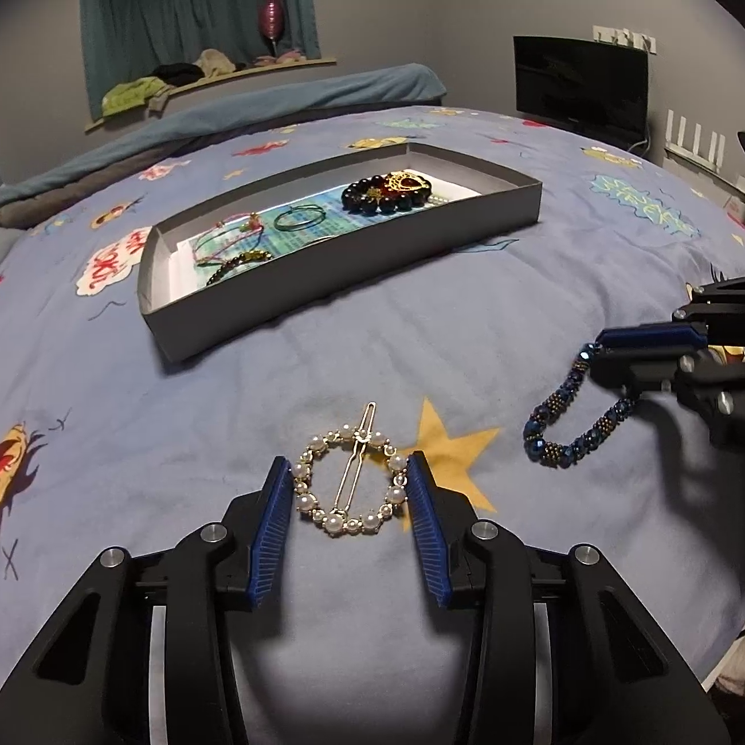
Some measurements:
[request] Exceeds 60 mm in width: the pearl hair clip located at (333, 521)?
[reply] no
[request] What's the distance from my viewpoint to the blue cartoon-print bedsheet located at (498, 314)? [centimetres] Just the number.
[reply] 16.6
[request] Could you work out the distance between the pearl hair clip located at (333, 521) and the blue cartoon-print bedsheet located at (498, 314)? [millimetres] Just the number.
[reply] 127
